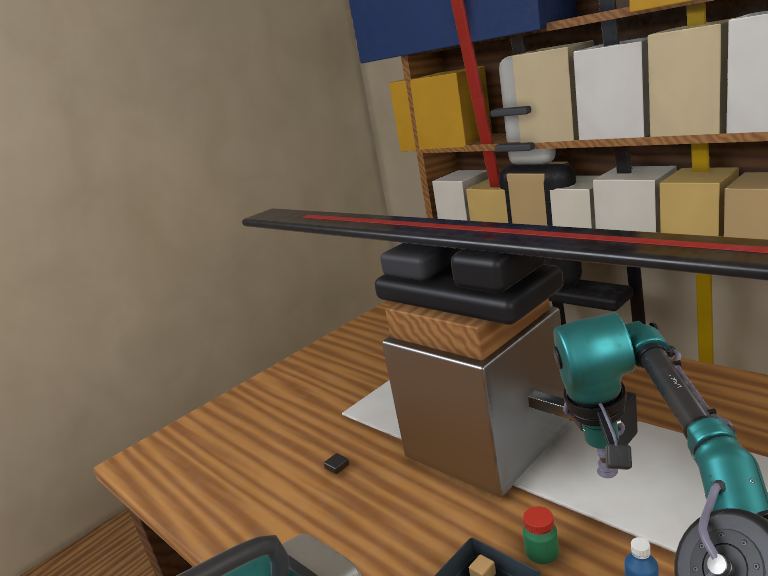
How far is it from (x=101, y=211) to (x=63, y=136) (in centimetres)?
33.9

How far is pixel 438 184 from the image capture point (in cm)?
300.2

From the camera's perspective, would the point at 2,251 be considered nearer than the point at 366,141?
Yes

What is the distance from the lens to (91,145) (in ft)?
8.533

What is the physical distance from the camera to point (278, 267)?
3.372m

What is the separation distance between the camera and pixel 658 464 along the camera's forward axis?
1366 mm

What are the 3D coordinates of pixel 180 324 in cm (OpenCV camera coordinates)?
(-100.5, 18.0, 299.9)

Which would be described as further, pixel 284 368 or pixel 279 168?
pixel 279 168

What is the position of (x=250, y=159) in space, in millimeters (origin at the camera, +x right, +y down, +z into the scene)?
(-694, -668, 3159)

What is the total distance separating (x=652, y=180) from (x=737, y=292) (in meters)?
0.740

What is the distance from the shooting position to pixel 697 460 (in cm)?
53.6

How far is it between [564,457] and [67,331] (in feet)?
7.100

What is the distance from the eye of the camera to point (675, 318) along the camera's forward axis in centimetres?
284.0

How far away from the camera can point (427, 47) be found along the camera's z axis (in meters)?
2.679

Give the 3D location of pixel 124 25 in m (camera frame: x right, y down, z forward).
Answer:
(-1.125, -1.138, 2.633)

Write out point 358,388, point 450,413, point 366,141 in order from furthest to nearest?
point 366,141
point 358,388
point 450,413

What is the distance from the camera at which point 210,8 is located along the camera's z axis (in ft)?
9.514

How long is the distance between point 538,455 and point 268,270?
85.66 inches

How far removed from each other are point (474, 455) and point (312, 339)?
2328mm

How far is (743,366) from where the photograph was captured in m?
2.704

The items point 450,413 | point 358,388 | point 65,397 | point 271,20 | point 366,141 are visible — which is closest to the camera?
point 450,413

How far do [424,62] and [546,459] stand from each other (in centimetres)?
210.8

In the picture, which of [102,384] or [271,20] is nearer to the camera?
[102,384]
